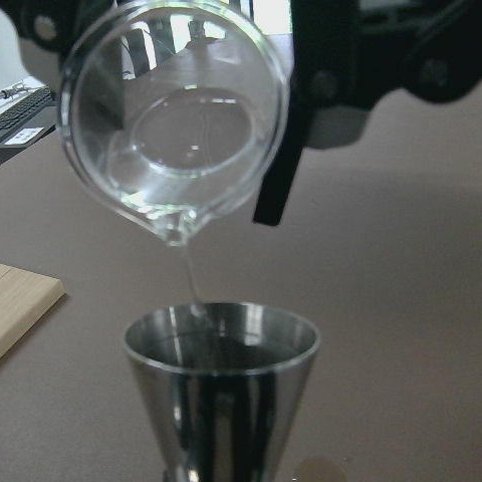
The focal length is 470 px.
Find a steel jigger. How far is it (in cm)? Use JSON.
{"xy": [220, 387], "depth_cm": 10.1}
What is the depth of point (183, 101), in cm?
11.8
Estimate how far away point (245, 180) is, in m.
0.116
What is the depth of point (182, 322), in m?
0.138
